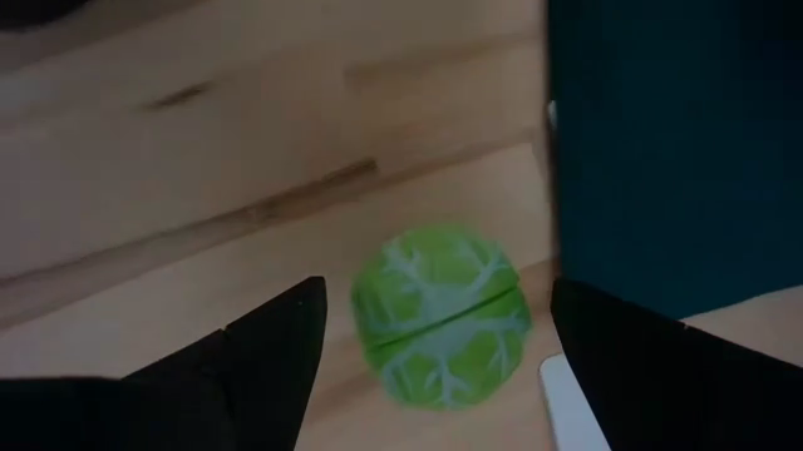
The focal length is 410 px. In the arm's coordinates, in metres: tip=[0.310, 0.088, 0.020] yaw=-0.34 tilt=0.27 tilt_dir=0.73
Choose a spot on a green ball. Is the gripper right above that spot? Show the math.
Green ball: at (439, 317)
Spot straight below the gripper: (441, 300)
Gap right in the image ~ -0.002 m
Gap up in the image ~ -0.002 m
Image right, in the arm's axes = (cos(yaw), sin(yaw)) = (cos(-0.34), sin(-0.34)) = (0.943, -0.333)
Image up, in the arm's axes = (-sin(yaw), cos(yaw)) = (0.333, 0.943)
Move = gap right * image right + gap up * image up = -0.002 * (0.943, -0.333) + (-0.002) * (0.333, 0.943) = (-0.003, -0.001) m
New position = tip + move = (0.310, 0.088) + (-0.003, -0.001) = (0.307, 0.087) m
Distance to move = sqrt((-0.003)**2 + (-0.001)**2) = 0.003 m
Lined up (within 0.02 m)? 0.003 < 0.02, so yes
